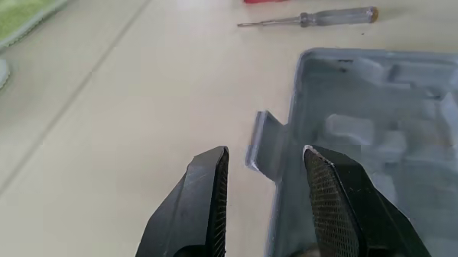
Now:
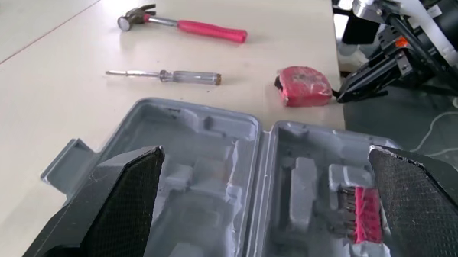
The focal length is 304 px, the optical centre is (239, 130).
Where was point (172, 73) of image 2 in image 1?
[314, 15]
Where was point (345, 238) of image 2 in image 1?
out of view
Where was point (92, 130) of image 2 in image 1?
[251, 96]
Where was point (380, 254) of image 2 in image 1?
out of view
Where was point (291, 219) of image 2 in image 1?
out of view
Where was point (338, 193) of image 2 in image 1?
out of view
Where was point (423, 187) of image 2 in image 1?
on the gripper
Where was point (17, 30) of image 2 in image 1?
out of view
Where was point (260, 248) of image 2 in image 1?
out of view
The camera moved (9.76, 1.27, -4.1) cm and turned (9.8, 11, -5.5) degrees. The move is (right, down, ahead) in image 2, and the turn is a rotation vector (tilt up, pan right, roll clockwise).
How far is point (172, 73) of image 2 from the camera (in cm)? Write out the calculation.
Match in image 1: (314, 15)
Lens distortion: small
Without the rotation = (314, 15) rotated by (-9.8, -11, 5.5) degrees = (260, 78)
Parallax in x = 260 − 172 = 88 px
Pixels from centre = 260 − 239 = 21 px
Depth = (focal length × move right − pixels from centre × move ahead) ÷ parallax = (304 × 9.76 − 21 × (-4.1)) ÷ 88 = (2967.04 − (-86.1)) ÷ 88 = 3053.14 ÷ 88 = 34.7 cm
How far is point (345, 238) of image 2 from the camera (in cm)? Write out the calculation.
Match in image 1: out of view, so can't triangulate
Depth ≈ 20.9 cm
